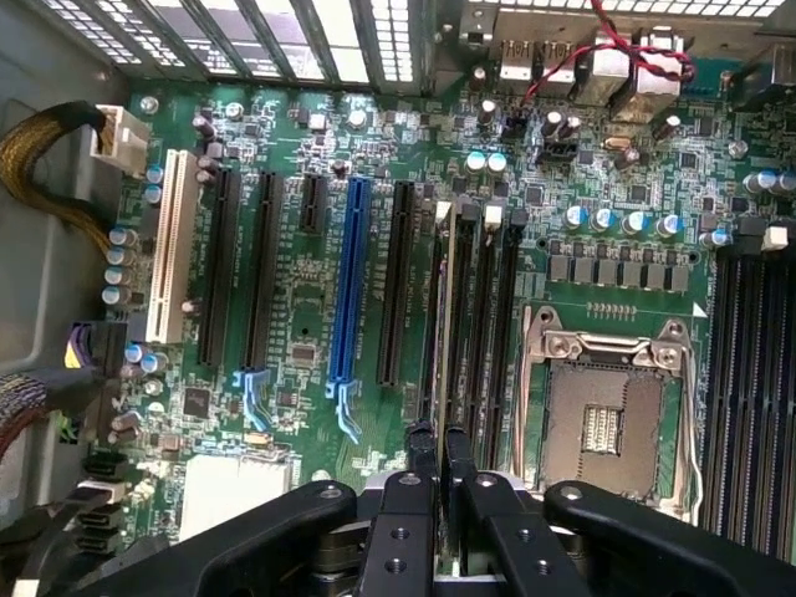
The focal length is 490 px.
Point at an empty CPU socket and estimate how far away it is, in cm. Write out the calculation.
Location: (610, 411)
Edges: (548, 425), (657, 435)
Size in pixels = sqrt((657 - 548)**2 + (435 - 425)**2) = 109 px
Real size ~ 4.7 cm
Depth = focal length * real size / size in pixels = 490 * 4.7 / 109 = 21.1 cm
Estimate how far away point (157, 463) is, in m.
0.225
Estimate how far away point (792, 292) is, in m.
0.208
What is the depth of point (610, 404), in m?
0.212
